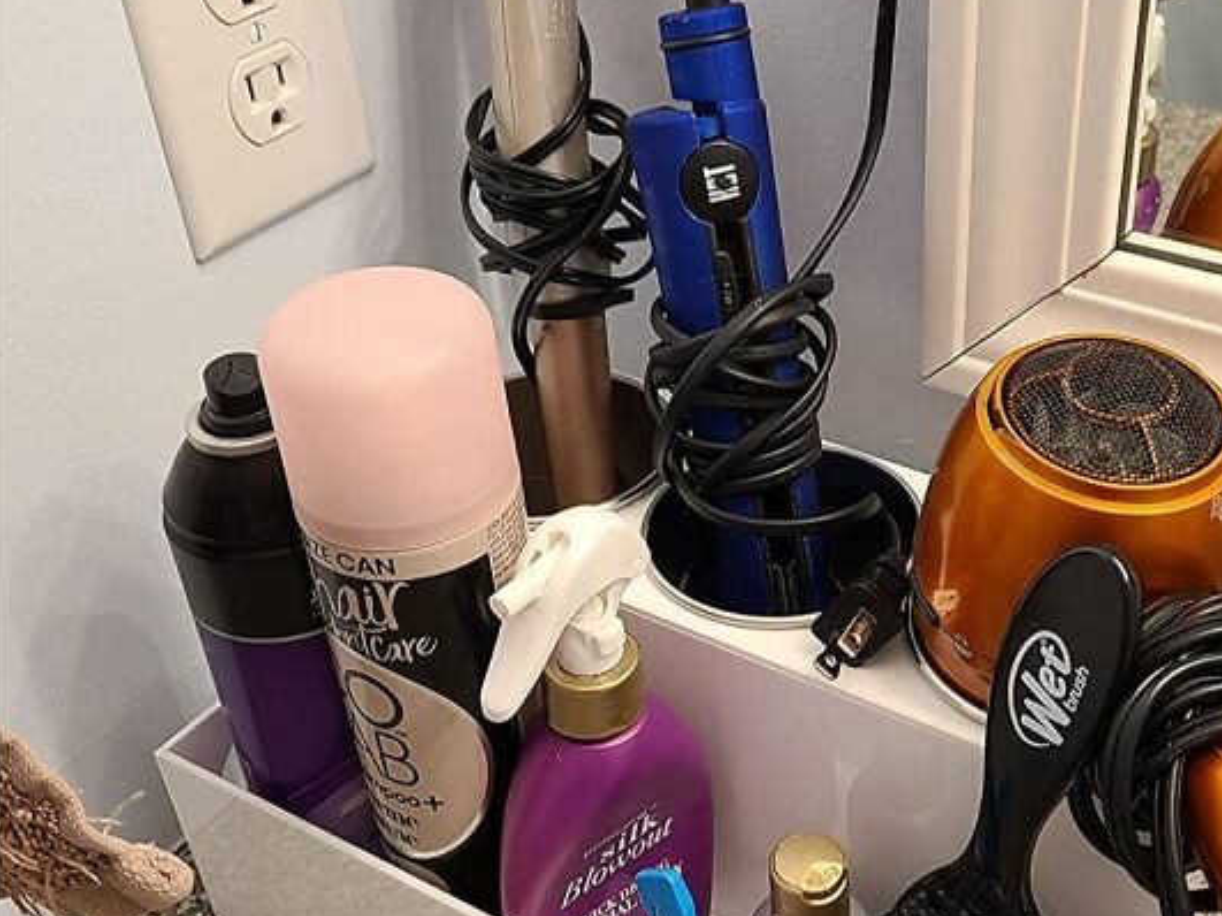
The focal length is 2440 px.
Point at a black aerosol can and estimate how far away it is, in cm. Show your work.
Position in the image: (254, 594)
Edge pixels: (208, 364), (304, 811)
Apparent size = √((304 - 208)² + (811 - 364)²) = 457 px
Actual size ≈ 13.4 cm
Distance from the camera = focal length × actual size / apparent size = 2440 × 13.4 / 457 = 71.5 cm
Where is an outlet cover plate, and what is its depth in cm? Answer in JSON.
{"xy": [226, 35], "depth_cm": 77.2}
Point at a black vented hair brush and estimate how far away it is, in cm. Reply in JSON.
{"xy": [983, 898], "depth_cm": 67.7}
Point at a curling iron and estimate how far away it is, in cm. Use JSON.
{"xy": [532, 72], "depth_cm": 78.3}
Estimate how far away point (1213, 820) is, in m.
0.625
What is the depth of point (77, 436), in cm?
76.0
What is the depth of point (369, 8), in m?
0.832
